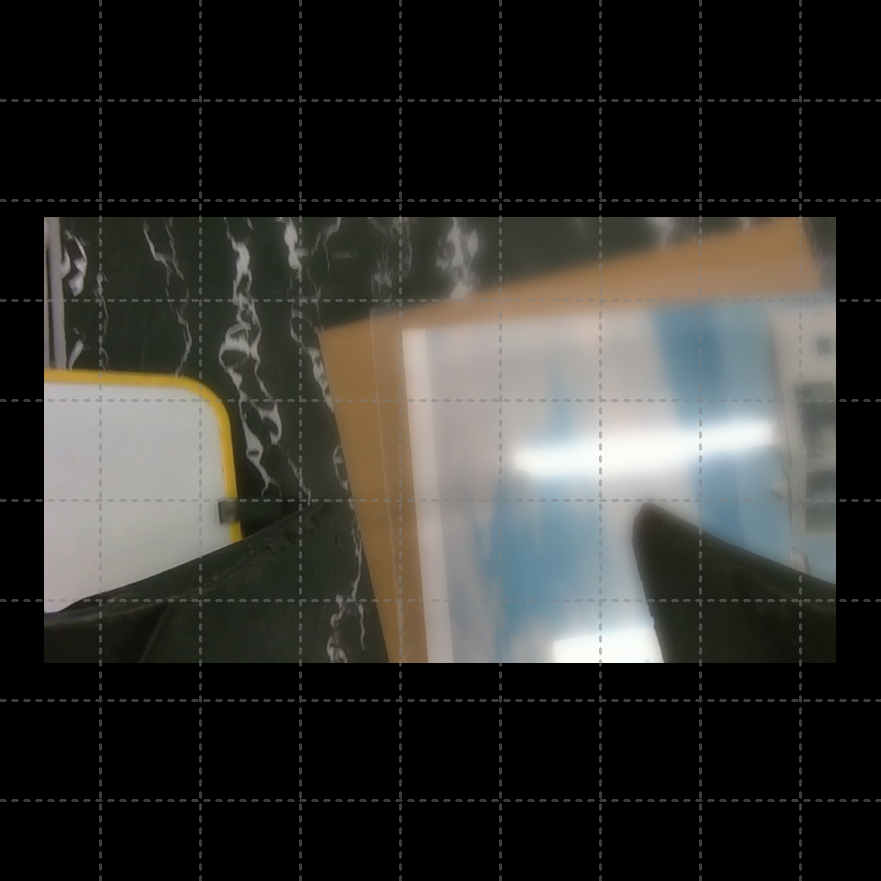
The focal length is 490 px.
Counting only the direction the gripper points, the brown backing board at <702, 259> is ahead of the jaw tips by 0.20 m.
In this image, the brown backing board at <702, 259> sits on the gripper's right.
